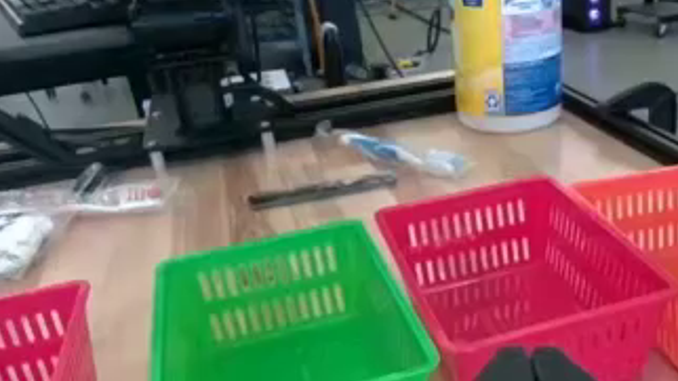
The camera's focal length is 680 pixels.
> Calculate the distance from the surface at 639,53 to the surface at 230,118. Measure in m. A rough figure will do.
4.01 m
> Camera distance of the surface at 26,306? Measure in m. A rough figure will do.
0.37 m
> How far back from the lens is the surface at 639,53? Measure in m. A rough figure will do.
4.13 m
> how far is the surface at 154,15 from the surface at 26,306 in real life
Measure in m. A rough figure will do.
0.37 m
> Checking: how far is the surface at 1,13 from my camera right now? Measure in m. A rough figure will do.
1.24 m
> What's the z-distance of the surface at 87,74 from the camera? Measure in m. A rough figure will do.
1.08 m
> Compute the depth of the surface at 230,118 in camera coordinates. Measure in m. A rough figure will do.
0.73 m
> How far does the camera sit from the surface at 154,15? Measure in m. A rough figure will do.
0.67 m
